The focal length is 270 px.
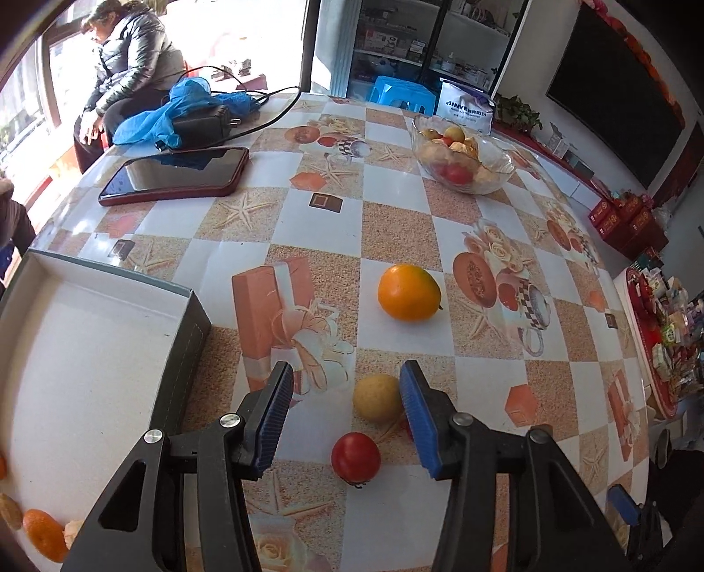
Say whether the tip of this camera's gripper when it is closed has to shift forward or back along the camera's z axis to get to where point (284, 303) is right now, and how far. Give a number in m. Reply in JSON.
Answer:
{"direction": "forward", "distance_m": 0.027}

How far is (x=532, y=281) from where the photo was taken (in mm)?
208

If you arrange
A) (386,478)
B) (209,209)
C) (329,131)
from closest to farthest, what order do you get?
(386,478), (209,209), (329,131)

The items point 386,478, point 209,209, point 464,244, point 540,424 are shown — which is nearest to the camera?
point 386,478

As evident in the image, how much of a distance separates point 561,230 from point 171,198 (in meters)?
0.455

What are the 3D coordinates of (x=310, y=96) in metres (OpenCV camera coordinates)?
(-0.058, -0.339, 0.354)

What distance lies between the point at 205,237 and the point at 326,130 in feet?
0.687

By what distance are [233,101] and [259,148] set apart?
9.7 centimetres

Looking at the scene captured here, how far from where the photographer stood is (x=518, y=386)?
6.04 inches

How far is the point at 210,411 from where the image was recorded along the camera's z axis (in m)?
0.119

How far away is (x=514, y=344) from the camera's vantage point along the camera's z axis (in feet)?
0.557

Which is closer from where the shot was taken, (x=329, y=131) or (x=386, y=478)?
(x=386, y=478)

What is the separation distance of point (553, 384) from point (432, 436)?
0.163 metres

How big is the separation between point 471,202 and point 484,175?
0.035 m

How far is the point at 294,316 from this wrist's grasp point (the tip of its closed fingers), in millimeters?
45

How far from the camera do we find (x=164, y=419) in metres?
0.092

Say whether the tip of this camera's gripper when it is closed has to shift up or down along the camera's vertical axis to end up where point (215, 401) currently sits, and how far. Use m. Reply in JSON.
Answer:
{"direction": "down", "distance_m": 0.018}

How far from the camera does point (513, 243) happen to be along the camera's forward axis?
0.230m

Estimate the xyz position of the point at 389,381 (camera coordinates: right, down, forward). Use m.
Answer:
(0.021, 0.039, 0.124)

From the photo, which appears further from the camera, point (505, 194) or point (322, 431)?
point (505, 194)

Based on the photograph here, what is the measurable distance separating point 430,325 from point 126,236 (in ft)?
0.809

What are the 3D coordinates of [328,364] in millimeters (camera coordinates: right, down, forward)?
(-9, 35, 143)

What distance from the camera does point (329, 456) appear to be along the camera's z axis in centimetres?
11.8

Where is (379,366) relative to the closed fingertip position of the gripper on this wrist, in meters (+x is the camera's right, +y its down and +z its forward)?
(0.019, 0.002, 0.017)

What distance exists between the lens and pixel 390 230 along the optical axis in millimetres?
205

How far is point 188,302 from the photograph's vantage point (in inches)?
4.31

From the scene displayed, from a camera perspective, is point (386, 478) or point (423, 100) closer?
point (386, 478)
